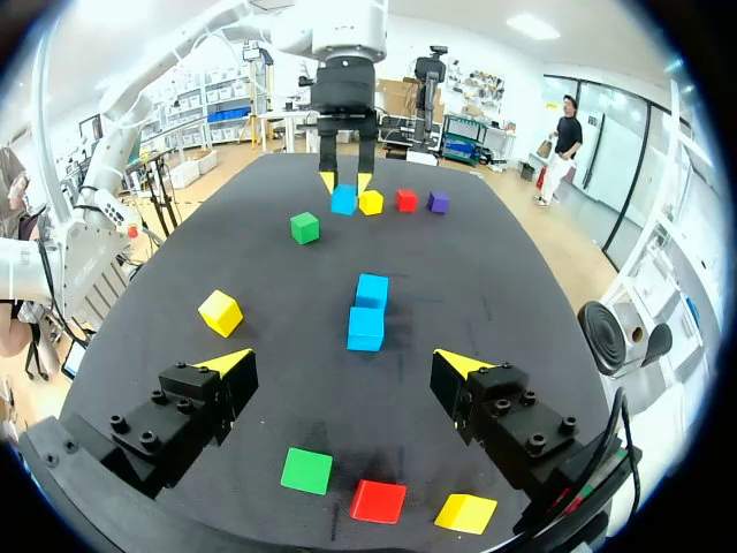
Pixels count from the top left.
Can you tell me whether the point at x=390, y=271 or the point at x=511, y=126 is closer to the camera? The point at x=390, y=271, I think.
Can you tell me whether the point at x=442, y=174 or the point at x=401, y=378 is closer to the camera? The point at x=401, y=378, I think.
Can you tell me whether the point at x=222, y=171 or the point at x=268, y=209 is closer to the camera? The point at x=268, y=209, I think.
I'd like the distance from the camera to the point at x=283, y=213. It's 39.7 centimetres away.
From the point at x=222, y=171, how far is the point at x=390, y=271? That's roughly 317.5 centimetres.
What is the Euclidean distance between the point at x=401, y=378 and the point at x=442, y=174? Around 57.6 centimetres.
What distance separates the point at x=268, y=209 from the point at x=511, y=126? Just about 497.5 centimetres.
